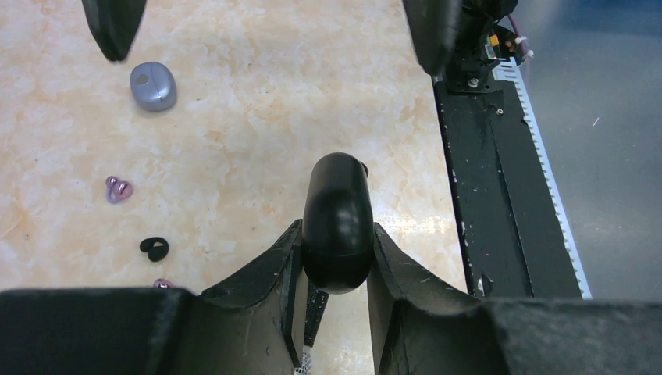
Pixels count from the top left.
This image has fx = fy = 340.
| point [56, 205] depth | 34.1 centimeters |
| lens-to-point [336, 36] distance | 48.4 centimeters |
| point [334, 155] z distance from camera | 14.4 centimeters |
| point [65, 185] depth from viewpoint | 35.1 centimeters |
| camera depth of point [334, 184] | 11.8 centimeters |
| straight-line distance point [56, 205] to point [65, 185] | 2.3 centimeters |
